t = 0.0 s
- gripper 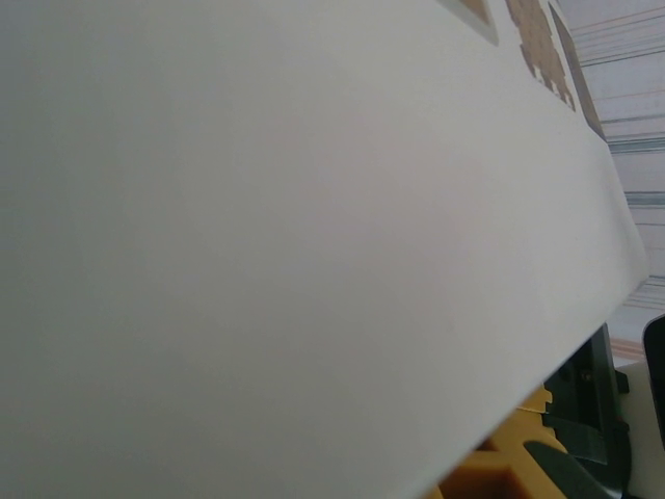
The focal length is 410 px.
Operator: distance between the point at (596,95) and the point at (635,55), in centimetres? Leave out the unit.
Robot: 5.4
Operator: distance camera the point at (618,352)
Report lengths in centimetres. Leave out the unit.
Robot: 60.6
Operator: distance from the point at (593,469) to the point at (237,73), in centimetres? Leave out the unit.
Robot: 15.0
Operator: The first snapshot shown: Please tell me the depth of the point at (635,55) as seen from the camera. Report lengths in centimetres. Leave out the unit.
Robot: 49.0
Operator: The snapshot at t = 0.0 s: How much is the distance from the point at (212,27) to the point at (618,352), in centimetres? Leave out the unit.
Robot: 74.9
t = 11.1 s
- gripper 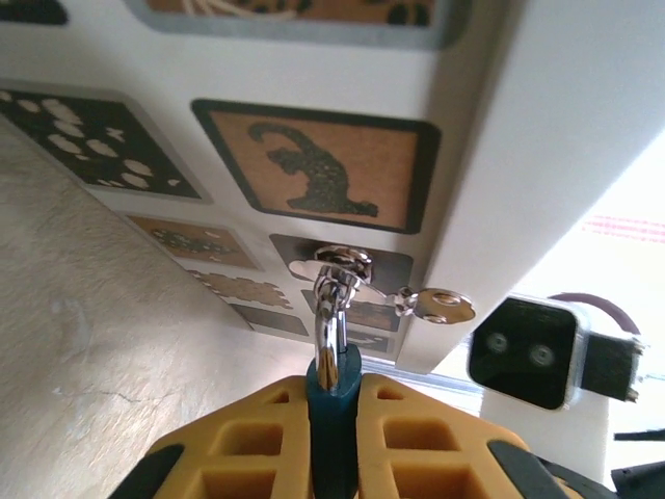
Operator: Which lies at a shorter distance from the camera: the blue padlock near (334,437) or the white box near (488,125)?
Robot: white box
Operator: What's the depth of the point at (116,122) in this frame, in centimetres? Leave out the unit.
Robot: 5.7
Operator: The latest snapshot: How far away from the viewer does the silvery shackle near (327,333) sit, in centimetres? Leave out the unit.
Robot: 7.8
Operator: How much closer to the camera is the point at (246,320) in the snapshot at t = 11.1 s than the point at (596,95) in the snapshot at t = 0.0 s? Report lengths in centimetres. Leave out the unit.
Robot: 35.0
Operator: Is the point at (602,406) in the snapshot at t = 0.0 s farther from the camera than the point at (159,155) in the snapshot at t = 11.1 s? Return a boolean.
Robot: True
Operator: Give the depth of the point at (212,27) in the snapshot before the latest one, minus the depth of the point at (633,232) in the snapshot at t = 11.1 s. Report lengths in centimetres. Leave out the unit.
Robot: -61.1
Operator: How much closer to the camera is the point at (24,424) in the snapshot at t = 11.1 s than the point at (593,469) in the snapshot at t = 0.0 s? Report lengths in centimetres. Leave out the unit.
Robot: 4.7
